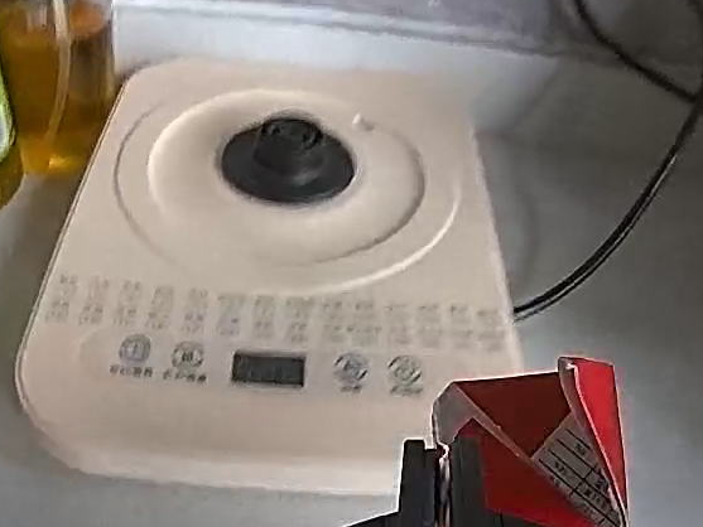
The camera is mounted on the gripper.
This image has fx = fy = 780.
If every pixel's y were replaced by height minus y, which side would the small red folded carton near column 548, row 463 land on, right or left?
right
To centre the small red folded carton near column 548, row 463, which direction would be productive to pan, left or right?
right
